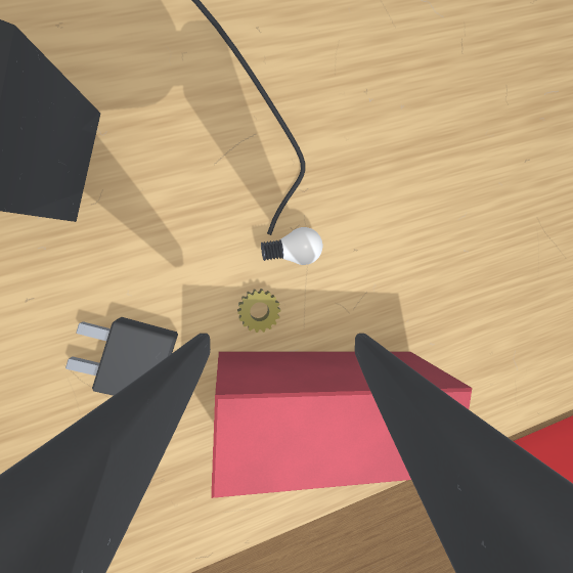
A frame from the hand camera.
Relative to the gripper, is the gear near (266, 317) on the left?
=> yep
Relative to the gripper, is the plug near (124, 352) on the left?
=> yep
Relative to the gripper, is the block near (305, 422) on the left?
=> nope
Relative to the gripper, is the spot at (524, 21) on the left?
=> nope
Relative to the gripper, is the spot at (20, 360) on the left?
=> yep
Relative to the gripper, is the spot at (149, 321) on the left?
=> yep
